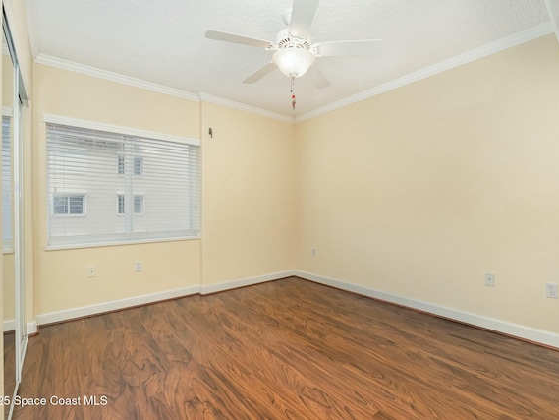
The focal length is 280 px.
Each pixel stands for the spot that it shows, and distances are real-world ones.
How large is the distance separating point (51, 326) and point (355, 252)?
3355 mm

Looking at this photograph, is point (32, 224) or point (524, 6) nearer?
point (524, 6)

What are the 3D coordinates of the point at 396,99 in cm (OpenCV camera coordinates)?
(136, -127, 321)

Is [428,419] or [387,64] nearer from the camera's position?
[428,419]

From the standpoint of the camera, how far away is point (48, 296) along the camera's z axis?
9.05ft

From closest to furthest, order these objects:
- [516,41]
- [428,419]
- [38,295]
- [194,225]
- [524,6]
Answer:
1. [428,419]
2. [524,6]
3. [516,41]
4. [38,295]
5. [194,225]

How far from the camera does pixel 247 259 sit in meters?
4.07

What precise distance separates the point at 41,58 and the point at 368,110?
3.46m

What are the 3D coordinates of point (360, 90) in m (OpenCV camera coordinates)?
(1.01, -1.49, 3.48)

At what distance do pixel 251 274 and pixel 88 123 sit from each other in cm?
266

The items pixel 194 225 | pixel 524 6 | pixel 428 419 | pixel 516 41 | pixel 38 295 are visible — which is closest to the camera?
pixel 428 419

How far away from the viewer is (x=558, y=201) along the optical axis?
2.16 m

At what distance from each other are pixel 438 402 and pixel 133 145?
360 cm

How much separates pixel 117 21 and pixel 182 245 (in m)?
2.36

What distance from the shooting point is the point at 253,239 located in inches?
163

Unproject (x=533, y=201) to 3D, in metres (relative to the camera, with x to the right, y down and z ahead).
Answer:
(2.12, -0.07, 2.27)

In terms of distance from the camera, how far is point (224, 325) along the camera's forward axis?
8.95ft

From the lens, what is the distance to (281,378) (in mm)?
1870

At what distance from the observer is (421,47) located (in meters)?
2.52

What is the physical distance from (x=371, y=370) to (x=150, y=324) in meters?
2.07

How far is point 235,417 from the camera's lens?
1.53 metres

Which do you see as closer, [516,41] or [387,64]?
[516,41]

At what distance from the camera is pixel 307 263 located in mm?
4414
